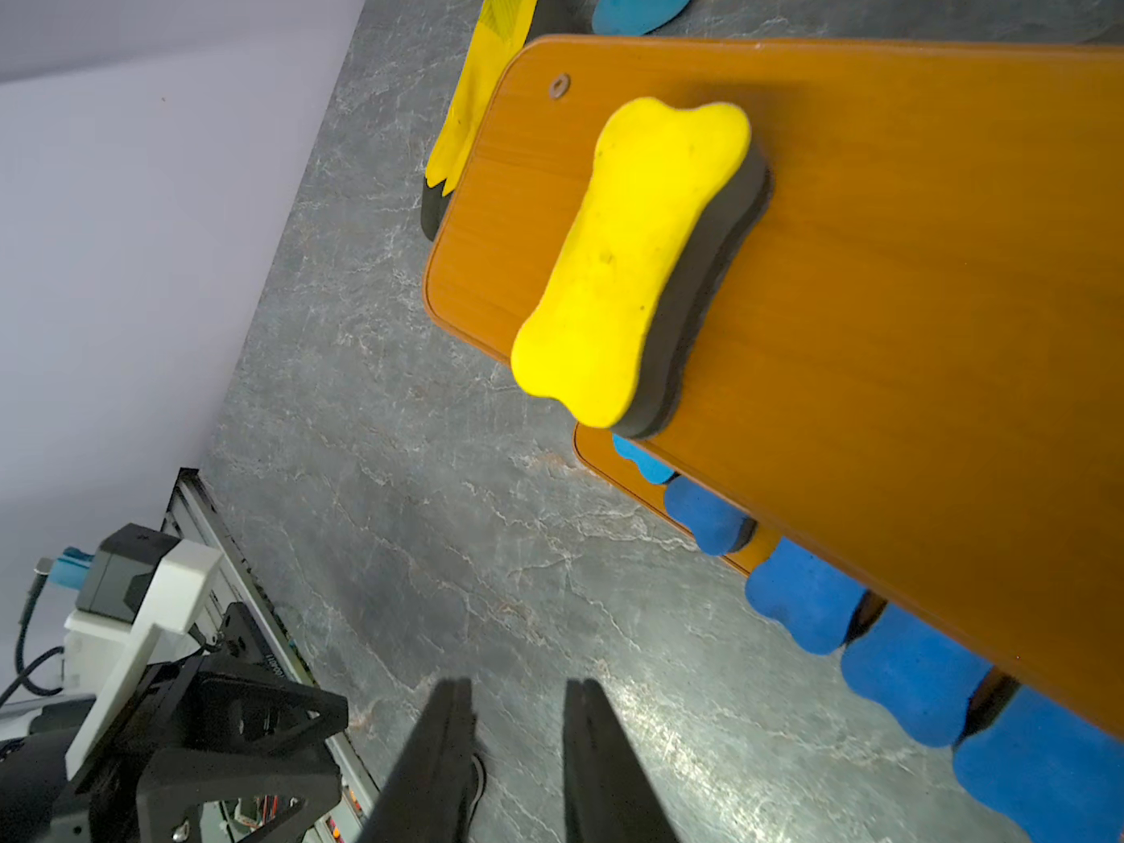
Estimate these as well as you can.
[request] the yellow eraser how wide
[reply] ~1.4 inches.
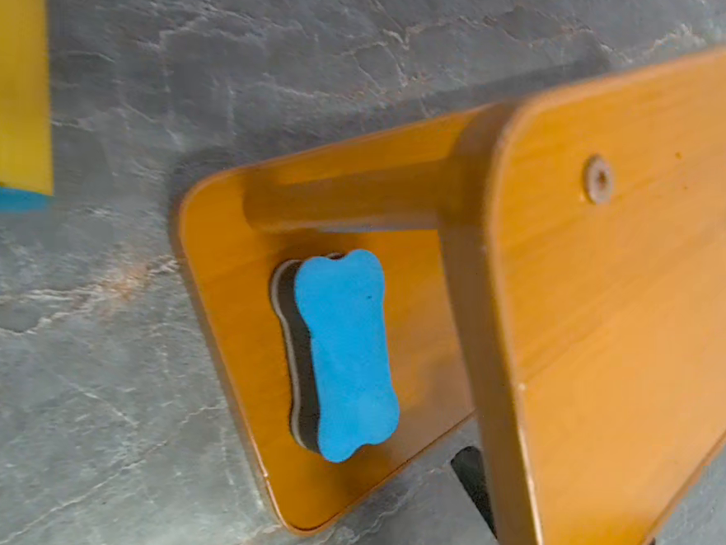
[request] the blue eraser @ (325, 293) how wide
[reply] ~1.4 inches.
